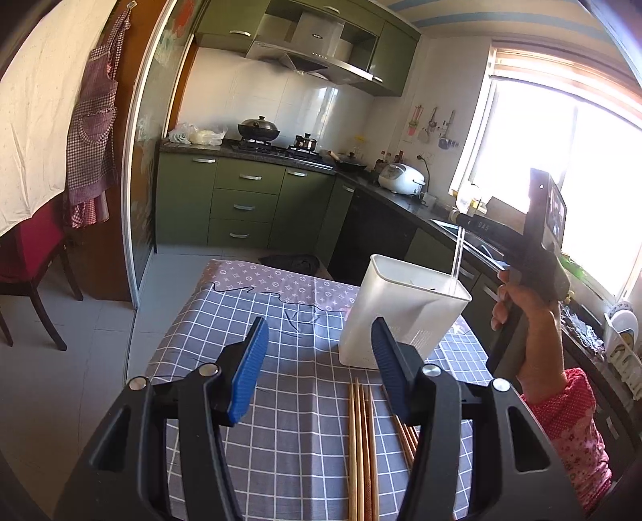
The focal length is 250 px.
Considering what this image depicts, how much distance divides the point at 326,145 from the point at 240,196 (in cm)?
103.5

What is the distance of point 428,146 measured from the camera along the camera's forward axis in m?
1.632

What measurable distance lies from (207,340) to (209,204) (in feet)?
4.756

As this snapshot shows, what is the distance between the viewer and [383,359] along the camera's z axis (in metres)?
0.102

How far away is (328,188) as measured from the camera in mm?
1810

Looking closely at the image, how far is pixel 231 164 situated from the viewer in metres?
1.440

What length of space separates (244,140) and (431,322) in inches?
71.75

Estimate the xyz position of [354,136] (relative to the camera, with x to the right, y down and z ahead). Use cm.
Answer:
(34.6, -124.1, 219.4)

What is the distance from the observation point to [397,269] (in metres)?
0.322

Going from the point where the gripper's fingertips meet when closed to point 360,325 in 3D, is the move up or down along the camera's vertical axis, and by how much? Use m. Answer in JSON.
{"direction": "down", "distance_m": 0.044}

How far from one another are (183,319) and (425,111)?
2.140m

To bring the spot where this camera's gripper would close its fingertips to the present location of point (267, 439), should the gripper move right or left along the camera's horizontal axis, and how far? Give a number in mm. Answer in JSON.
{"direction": "left", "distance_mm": 55}

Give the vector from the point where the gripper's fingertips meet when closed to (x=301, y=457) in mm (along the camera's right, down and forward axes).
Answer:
(-19, 171, 70)

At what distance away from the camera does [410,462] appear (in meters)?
0.209

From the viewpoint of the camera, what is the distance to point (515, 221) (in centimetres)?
106.0

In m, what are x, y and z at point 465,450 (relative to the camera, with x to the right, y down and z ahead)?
(0.208, 0.266, 0.225)

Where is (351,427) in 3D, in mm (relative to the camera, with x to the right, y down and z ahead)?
(39, 198, 247)

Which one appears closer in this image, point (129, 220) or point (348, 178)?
point (129, 220)

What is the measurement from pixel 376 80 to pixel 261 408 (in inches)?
86.01

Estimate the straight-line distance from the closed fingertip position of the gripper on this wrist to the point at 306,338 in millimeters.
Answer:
252

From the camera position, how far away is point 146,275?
132.7 centimetres

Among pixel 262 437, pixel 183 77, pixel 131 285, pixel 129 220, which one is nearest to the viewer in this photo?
pixel 262 437

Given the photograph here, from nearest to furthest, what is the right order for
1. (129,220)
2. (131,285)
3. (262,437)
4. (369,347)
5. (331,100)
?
(262,437), (369,347), (129,220), (131,285), (331,100)

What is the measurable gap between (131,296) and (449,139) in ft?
7.499

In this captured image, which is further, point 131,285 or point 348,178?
point 348,178

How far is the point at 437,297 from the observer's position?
0.890 ft
